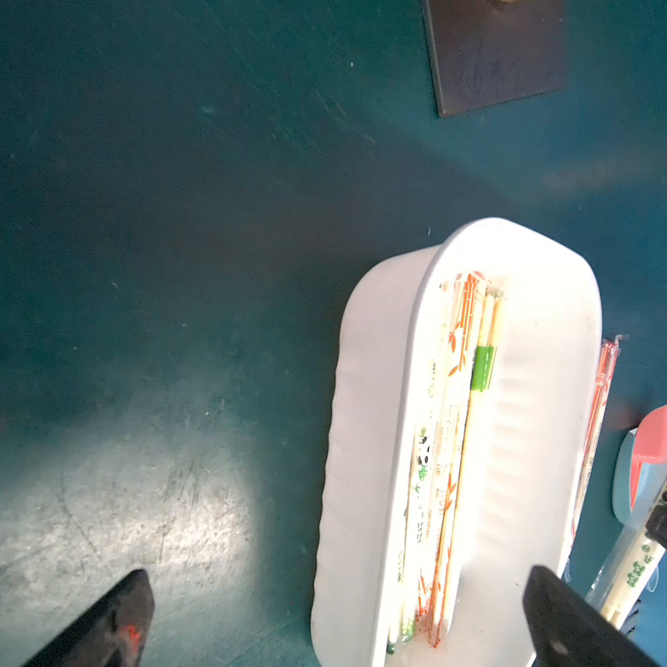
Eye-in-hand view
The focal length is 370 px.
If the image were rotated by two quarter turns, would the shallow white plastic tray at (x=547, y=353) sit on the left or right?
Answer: left
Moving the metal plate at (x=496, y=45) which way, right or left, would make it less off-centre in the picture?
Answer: left
